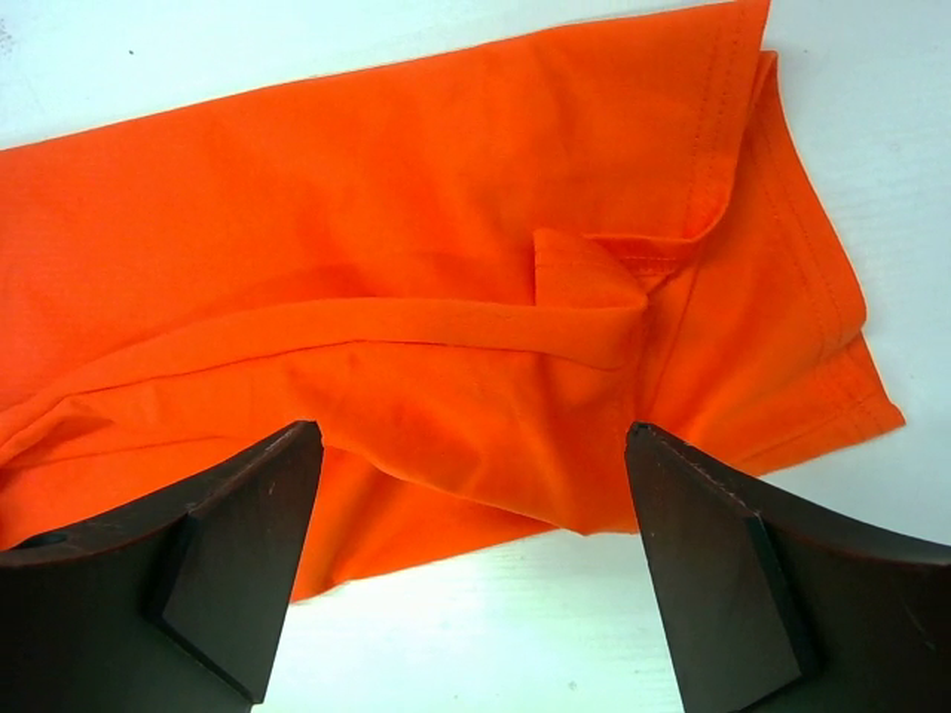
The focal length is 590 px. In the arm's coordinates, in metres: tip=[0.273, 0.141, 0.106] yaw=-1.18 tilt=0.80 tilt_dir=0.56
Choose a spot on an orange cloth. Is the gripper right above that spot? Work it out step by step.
Orange cloth: pixel (480, 259)
Going straight down, the gripper lands at: (498, 405)
Error right in the picture: about -0.012 m
Error up in the picture: about 0.052 m
Picture right, in the arm's axes = (cos(yaw), sin(yaw)) = (cos(-1.18), sin(-1.18)) = (0.381, -0.925)
Picture up, in the arm's axes = (-sin(yaw), cos(yaw)) = (0.925, 0.381)
Move = error right * picture right + error up * picture up = -0.012 * (0.381, -0.925) + 0.052 * (0.925, 0.381) = (0.044, 0.031) m
Target = tip + move = (0.273, 0.141) + (0.044, 0.031) = (0.317, 0.172) m
Length of the move = sqrt(0.044^2 + 0.031^2) = 0.054 m
Lined up (within 0.02 m)? 0.054 >= 0.02, so no
